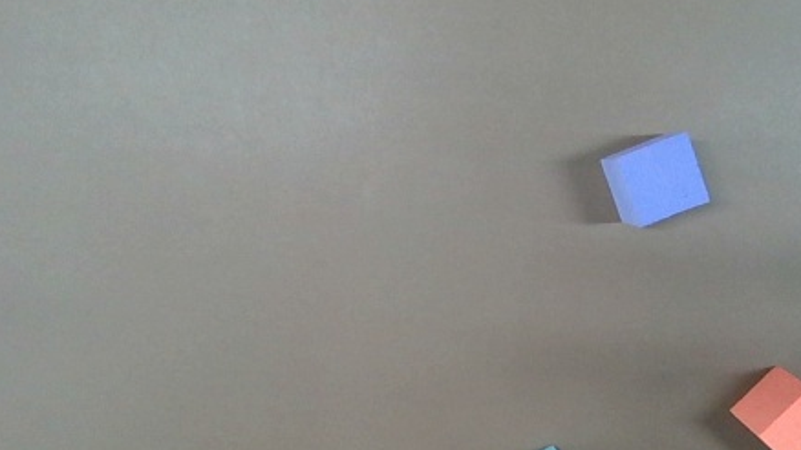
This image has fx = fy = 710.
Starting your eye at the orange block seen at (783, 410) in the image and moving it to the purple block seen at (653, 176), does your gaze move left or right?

Left

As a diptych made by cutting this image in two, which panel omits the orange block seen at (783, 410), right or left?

Left

